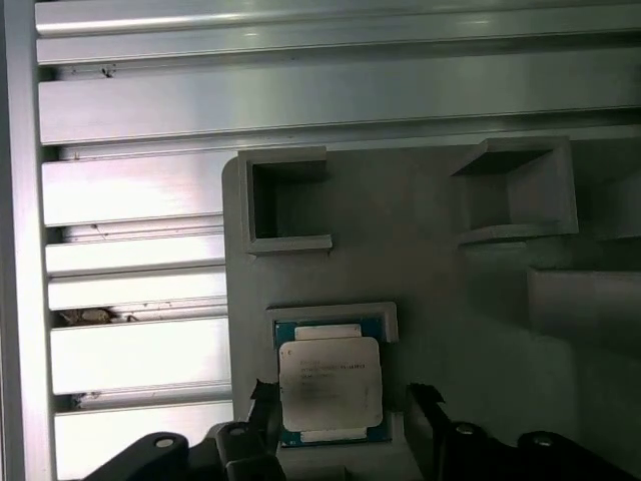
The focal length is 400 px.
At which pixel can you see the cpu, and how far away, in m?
(330,389), 0.168 m

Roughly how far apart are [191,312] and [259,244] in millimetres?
67

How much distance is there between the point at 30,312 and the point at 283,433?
5.21 inches

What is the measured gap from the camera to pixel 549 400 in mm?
184

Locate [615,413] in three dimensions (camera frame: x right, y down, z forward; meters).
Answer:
(0.140, 0.079, 0.185)

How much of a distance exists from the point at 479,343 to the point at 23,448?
0.218 metres

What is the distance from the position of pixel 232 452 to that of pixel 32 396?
14.0 cm

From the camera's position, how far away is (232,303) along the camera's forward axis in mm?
182

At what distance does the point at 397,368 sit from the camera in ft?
0.600

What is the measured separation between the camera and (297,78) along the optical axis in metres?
0.194

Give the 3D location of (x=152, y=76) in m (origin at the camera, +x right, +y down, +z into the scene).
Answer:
(-0.081, -0.083, 0.193)

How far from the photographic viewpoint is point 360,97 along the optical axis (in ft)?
0.637

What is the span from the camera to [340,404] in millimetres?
168

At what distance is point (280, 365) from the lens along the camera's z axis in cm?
16.8

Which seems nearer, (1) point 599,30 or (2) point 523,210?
(2) point 523,210

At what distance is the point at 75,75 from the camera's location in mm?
195

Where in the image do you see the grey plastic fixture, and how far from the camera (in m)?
(421, 272), 0.184 m
